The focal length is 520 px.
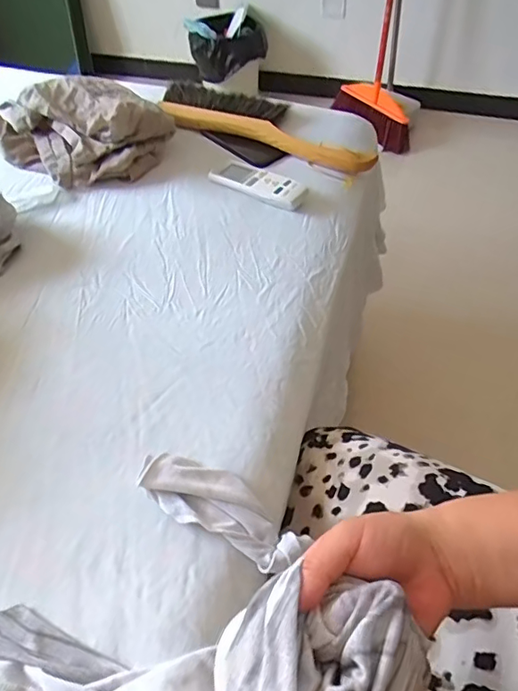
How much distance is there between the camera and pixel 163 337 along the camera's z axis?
60.3 centimetres

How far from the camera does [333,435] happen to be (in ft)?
1.88

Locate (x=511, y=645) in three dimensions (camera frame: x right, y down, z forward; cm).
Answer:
(18.7, 22.2, 37.9)

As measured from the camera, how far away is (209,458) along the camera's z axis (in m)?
0.51

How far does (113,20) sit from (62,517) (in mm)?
2545

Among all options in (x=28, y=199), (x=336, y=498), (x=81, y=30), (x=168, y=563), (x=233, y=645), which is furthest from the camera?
(x=81, y=30)

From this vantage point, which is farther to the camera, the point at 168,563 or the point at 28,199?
the point at 28,199

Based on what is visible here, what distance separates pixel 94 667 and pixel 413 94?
95.68 inches

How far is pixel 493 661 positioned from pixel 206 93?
35.85 inches

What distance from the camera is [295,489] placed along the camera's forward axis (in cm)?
53.8

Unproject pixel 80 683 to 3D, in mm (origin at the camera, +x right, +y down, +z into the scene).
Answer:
(-127, 241, 379)

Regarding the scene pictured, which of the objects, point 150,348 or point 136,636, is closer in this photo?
point 136,636

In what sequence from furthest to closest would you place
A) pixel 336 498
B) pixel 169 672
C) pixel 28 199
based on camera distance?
pixel 28 199 > pixel 336 498 > pixel 169 672

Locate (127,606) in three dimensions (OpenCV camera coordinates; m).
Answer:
(-0.105, 0.209, 0.424)

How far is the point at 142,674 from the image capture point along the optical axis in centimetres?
38.6

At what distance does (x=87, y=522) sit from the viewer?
1.539ft

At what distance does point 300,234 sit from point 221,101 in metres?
0.37

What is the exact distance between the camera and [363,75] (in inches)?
93.95

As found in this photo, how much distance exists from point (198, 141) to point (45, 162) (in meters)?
0.25

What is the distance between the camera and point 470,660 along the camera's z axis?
381 mm

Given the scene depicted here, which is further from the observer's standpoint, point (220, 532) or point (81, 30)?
point (81, 30)

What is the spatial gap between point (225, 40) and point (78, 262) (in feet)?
5.87

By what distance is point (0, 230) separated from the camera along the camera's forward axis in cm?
67.7
